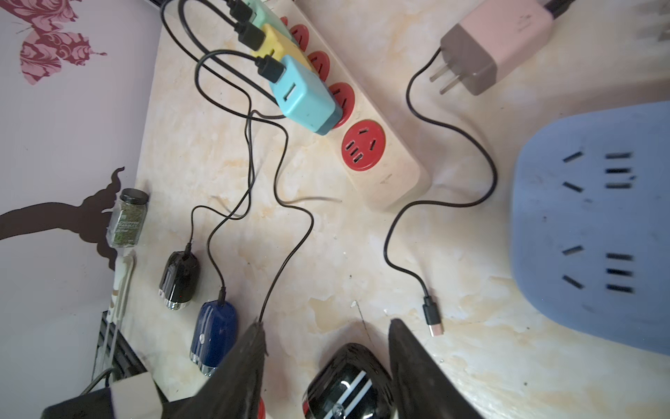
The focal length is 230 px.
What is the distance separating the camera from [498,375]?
0.472 feet

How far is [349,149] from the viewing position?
0.609ft

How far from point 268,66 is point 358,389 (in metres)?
0.212

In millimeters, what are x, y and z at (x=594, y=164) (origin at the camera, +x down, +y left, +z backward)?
(-16, -125, -109)

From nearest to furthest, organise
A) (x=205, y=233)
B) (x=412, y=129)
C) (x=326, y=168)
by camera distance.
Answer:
(x=412, y=129), (x=326, y=168), (x=205, y=233)

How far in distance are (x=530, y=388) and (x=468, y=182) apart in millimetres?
118

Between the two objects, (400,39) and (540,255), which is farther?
(400,39)

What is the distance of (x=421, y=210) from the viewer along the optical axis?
0.180m

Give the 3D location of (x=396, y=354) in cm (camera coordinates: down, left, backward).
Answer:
(5.2, -2.6, -8.6)

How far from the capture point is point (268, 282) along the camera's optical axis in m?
0.263

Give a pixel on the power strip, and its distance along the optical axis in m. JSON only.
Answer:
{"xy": [385, 182], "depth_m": 0.168}

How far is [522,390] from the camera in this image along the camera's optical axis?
137mm

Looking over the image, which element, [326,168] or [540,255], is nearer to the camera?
[540,255]

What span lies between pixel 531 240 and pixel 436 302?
73 millimetres

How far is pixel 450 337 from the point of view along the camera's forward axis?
0.525 feet

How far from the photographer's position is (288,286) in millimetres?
247

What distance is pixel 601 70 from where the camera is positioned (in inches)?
5.20

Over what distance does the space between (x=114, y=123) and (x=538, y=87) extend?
74.9 centimetres
